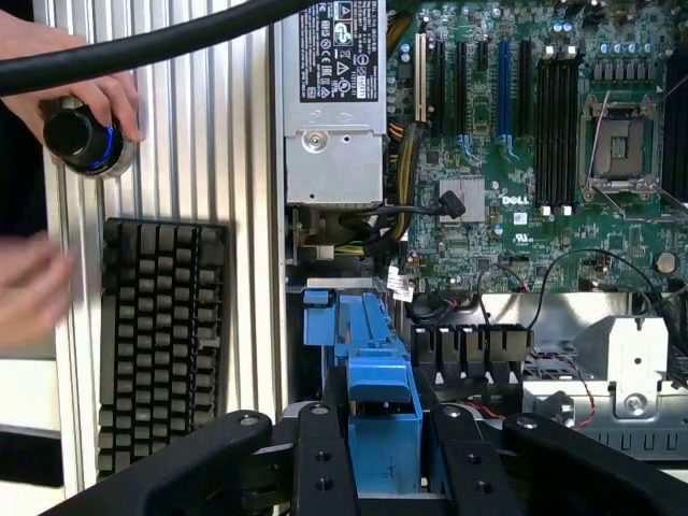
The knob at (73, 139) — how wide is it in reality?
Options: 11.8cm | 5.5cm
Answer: 5.5cm
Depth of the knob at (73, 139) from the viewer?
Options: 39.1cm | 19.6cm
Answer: 39.1cm
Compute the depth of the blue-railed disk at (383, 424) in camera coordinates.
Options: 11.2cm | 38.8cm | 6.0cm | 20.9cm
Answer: 11.2cm
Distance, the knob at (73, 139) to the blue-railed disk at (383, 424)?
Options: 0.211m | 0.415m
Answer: 0.415m
